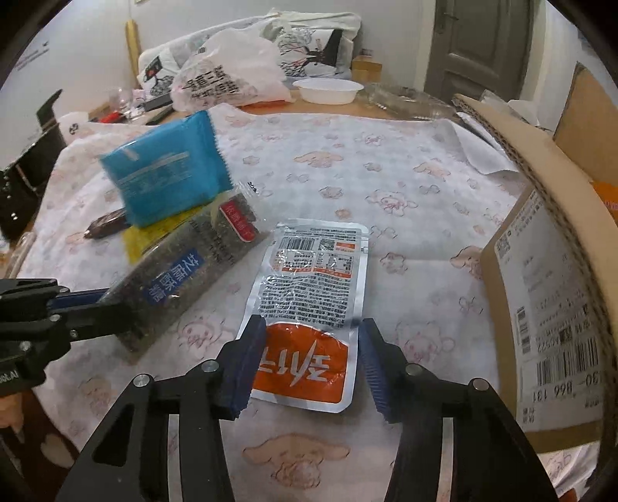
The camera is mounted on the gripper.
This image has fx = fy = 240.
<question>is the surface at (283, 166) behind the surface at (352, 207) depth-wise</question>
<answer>Yes.</answer>
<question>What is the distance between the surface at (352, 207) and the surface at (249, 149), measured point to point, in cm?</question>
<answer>15.8 centimetres.</answer>
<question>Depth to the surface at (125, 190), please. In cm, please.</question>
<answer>13.0 centimetres.</answer>
